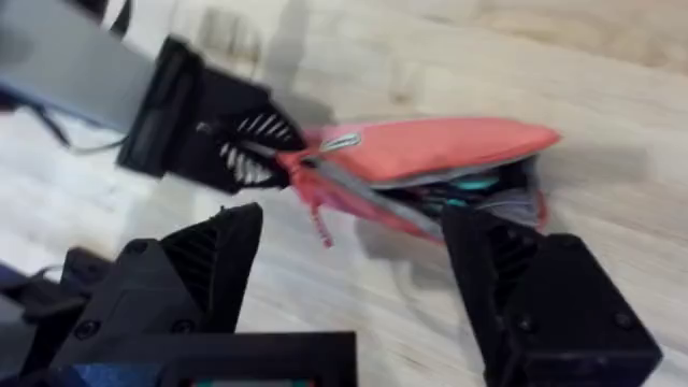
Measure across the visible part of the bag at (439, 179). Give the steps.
Physical size ≈ 20.3 cm
Edge pixels: (294, 187), (535, 174)
Size in the image = sqrt((535 - 294)^2 + (187 - 174)^2) = 241 px
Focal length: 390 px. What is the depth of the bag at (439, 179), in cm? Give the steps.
Distance = focal length * physical size / size in the image = 390 * 20.3 / 241 = 32.9 cm
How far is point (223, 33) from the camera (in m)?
0.45
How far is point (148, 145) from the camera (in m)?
0.26
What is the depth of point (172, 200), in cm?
47.0
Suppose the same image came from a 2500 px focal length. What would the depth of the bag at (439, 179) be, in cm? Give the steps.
Distance = focal length * physical size / size in the image = 2500 * 20.3 / 241 = 210.6 cm
